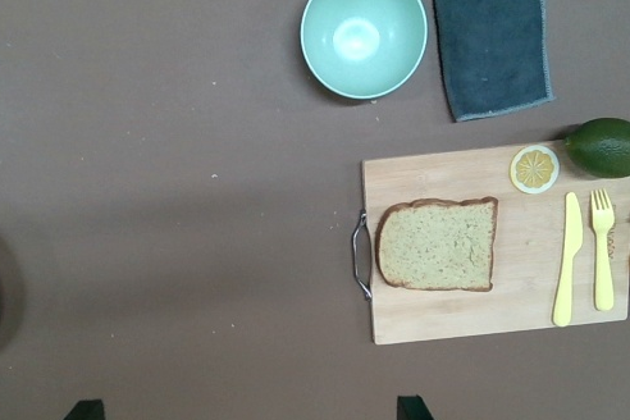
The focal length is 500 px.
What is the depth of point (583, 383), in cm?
66.1
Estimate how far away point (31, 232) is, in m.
0.613
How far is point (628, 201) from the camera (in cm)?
60.2
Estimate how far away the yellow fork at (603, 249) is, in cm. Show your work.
Actual size ≈ 15.5 cm
Edges: (601, 189), (606, 310)
Size in pixels = √((606 - 601)² + (310 - 189)²) = 121 px
Distance from the camera = focal length · actual size / size in pixels = 500 · 15.5 / 121 = 64.0 cm
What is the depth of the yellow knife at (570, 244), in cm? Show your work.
Actual size ≈ 16.6 cm
Edges: (562, 326), (576, 197)
Size in pixels = √((576 - 562)² + (326 - 197)²) = 130 px
Distance from the camera = focal length · actual size / size in pixels = 500 · 16.6 / 130 = 63.8 cm
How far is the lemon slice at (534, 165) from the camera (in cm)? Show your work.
Actual size ≈ 5.8 cm
Edges: (534, 145), (534, 193)
Size in pixels = 193 - 145 = 48 px
Distance from the camera = focal length · actual size / size in pixels = 500 · 5.8 / 48 = 60.4 cm
